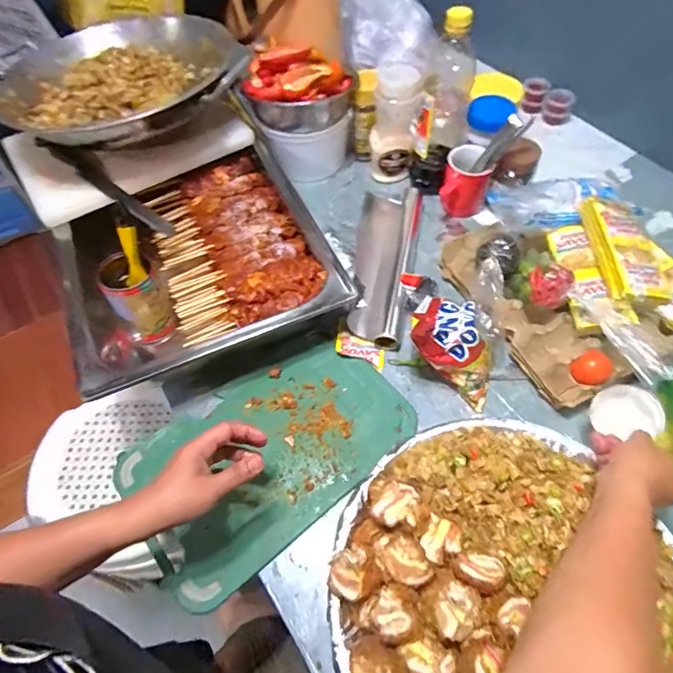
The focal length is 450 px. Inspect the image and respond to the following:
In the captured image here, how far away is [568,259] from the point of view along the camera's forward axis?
61.4cm

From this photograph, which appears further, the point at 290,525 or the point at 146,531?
the point at 290,525

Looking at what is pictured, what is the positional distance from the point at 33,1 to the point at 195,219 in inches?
20.42

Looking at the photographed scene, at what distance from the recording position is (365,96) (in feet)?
2.523

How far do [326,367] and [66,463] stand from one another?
1.659 feet

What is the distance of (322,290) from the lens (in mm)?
589

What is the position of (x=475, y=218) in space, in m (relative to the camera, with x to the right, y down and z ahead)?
(0.242, -0.206, 0.786)

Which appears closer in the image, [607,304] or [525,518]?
[525,518]

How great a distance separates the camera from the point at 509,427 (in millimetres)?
545

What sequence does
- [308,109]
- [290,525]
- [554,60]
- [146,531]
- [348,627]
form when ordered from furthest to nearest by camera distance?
[554,60] → [308,109] → [290,525] → [348,627] → [146,531]

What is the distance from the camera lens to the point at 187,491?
15.68 inches

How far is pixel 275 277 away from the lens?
59.7cm

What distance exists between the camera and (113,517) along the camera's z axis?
38.8 cm

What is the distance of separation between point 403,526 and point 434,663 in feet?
0.370

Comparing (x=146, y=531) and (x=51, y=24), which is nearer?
(x=146, y=531)

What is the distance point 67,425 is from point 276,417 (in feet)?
1.538

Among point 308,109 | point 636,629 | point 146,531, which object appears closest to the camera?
point 636,629

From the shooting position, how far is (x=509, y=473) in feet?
1.554

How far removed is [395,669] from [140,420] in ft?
1.982

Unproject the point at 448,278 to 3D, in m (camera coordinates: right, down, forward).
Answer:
(0.173, -0.090, 0.696)

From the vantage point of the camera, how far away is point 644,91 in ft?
3.626

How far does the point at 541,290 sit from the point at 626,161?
46.7 cm

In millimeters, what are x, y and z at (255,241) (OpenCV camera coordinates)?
(-120, -140, 664)
